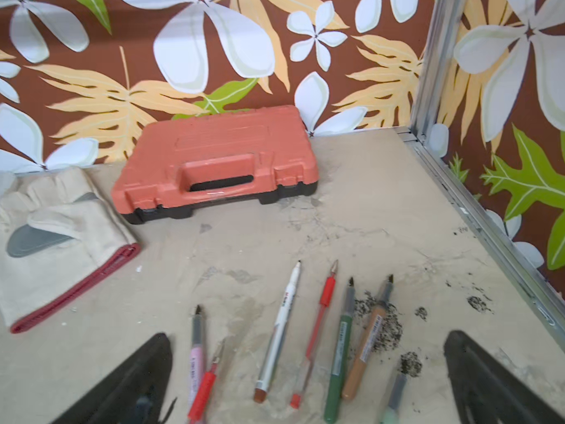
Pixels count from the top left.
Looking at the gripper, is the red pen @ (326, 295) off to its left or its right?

right

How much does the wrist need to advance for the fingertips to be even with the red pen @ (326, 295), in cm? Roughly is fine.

15 cm

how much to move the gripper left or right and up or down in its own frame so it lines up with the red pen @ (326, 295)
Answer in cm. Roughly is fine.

right 2 cm; down 13 cm

